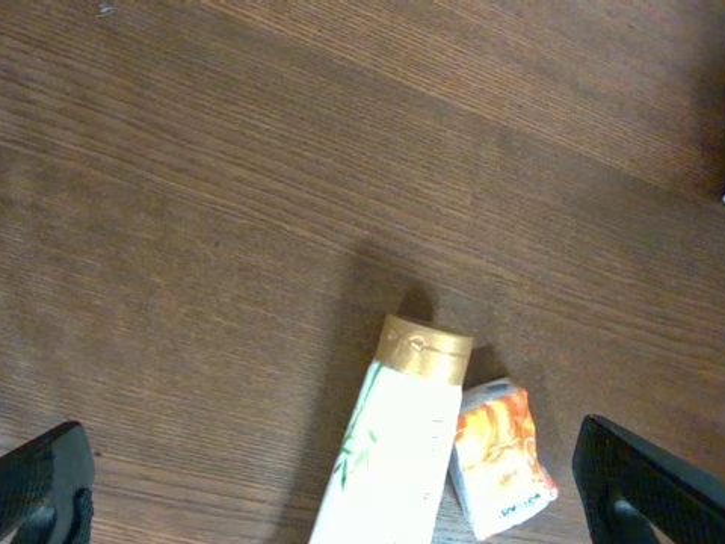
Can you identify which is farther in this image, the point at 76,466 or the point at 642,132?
the point at 642,132

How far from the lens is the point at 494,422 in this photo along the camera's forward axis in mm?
273

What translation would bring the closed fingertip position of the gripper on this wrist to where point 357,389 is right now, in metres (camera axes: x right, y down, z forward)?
(0.003, 0.034, 0.188)

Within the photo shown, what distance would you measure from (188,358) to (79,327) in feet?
0.192

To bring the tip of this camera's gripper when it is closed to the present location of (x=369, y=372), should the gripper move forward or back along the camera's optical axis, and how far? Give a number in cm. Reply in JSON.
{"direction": "forward", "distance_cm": 16.3}

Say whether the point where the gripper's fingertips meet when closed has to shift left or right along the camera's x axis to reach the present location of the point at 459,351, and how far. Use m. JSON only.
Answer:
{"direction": "right", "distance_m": 0.055}

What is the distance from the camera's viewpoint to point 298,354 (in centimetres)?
27.5

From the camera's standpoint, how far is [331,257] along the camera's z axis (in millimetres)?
278

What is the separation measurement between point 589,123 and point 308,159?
0.178 m

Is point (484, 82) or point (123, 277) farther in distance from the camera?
point (484, 82)

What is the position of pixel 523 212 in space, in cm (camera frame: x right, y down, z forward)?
(9.7, -3.6, 30.3)

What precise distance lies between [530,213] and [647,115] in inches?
4.04

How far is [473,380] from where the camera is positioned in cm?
30.0

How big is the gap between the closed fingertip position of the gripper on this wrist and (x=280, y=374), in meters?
0.184

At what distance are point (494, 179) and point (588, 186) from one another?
63 millimetres

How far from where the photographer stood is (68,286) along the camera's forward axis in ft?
0.811

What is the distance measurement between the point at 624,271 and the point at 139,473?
0.314m

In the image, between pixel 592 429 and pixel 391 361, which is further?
pixel 391 361

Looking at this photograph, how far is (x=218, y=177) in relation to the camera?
0.262 meters

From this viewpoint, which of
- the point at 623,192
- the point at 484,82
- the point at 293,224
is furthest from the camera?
the point at 623,192

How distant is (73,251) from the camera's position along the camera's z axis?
0.247m

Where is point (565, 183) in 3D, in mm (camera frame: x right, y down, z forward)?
(125, -54, 308)

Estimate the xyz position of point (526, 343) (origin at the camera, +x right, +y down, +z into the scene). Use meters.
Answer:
(0.100, 0.044, 0.306)

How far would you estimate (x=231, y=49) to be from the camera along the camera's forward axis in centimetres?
26.2

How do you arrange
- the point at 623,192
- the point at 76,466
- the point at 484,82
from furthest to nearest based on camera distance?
the point at 623,192, the point at 484,82, the point at 76,466

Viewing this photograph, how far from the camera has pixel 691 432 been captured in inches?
13.17

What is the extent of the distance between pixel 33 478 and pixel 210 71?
235 mm
